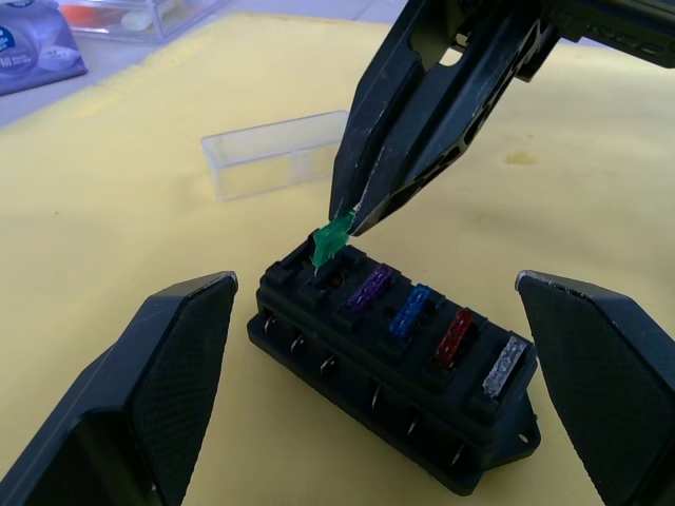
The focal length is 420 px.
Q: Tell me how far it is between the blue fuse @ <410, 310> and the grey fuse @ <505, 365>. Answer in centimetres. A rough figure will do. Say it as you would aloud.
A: Three centimetres.
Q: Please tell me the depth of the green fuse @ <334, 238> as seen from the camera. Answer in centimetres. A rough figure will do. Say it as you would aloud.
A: Twelve centimetres.
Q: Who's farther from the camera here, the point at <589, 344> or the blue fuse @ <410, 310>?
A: The blue fuse @ <410, 310>.
